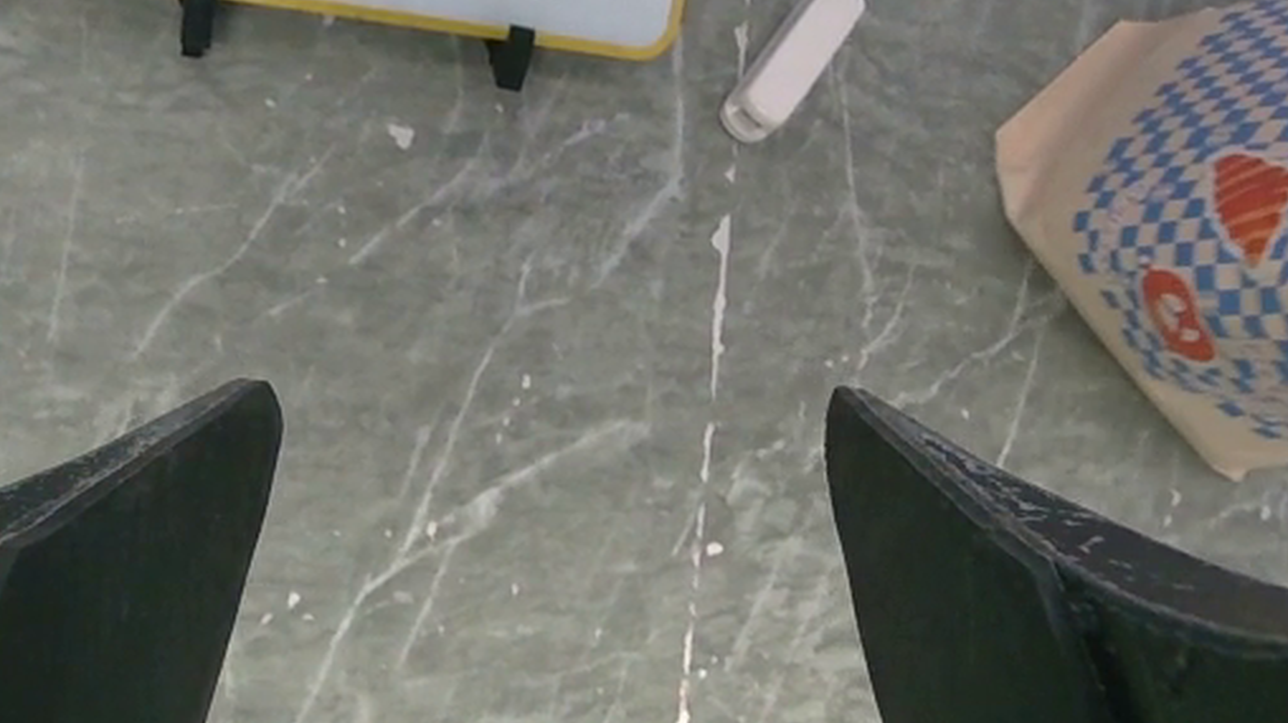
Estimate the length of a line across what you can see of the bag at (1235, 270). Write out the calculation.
True size ≈ 27.1 cm
Endpoints: (1189, 16), (1271, 465)
Apparent size = sqrt((1271 - 1189)^2 + (465 - 16)^2) = 456 px
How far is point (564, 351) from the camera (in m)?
0.497
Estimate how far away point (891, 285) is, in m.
0.571
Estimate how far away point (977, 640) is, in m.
0.096
